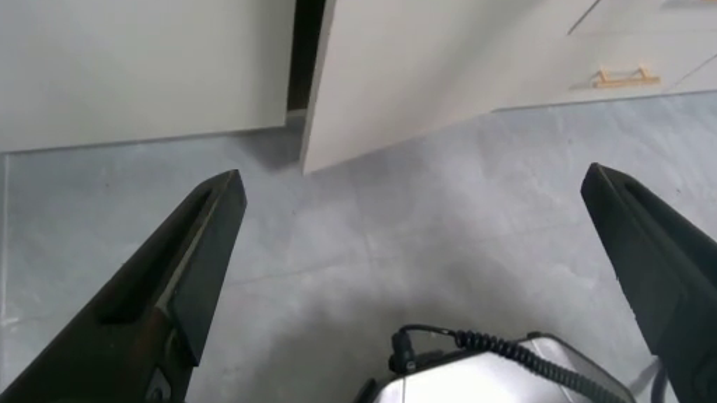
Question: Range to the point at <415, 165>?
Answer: Around 875 millimetres.

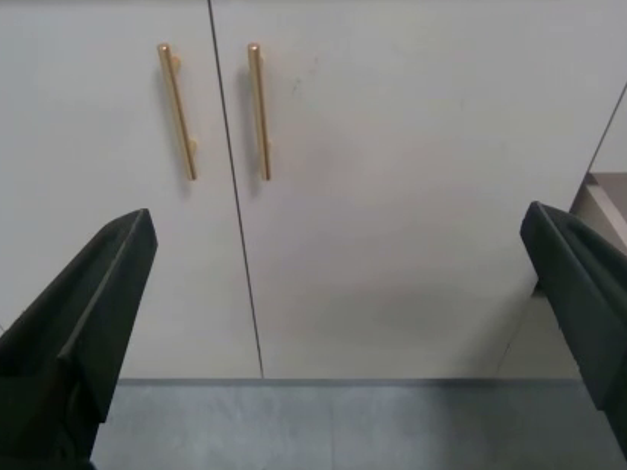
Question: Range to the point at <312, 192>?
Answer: Around 568 millimetres.

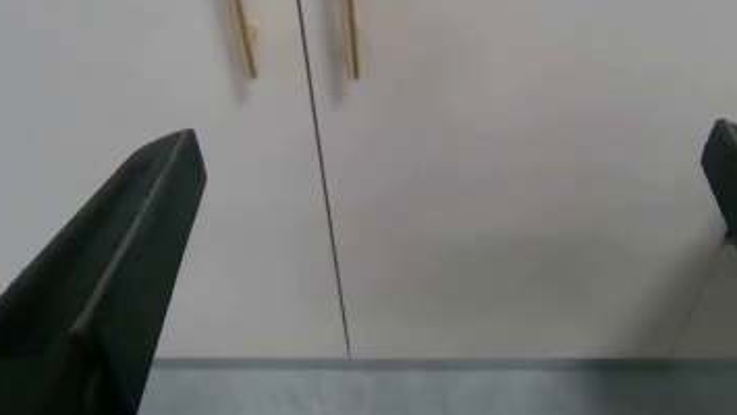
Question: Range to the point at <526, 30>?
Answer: Around 504 millimetres.

